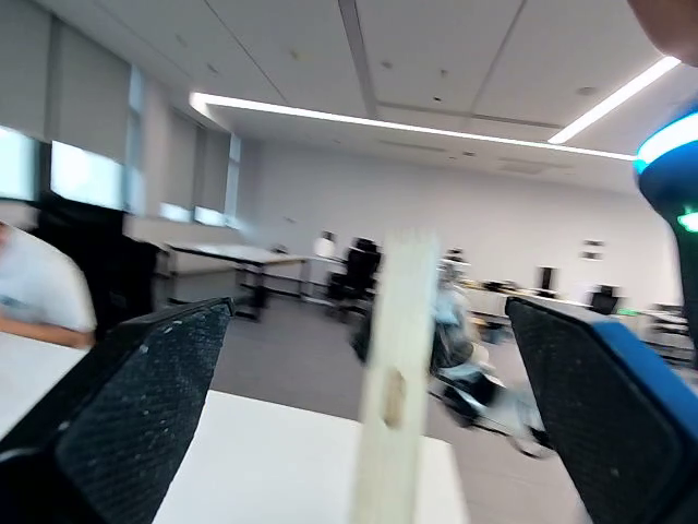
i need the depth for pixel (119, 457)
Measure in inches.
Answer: 2.5
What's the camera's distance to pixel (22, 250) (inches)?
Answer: 37.5
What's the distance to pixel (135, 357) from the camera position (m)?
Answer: 0.060
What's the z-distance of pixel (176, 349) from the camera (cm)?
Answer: 6.8
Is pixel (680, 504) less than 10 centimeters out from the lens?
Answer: yes
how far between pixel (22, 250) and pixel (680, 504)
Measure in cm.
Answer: 137.6
